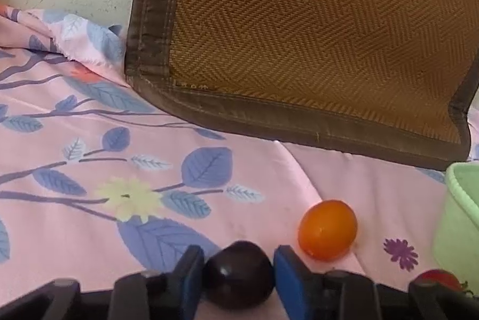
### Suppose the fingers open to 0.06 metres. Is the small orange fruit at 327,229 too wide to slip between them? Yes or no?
No.

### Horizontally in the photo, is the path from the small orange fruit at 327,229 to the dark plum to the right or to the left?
Left.

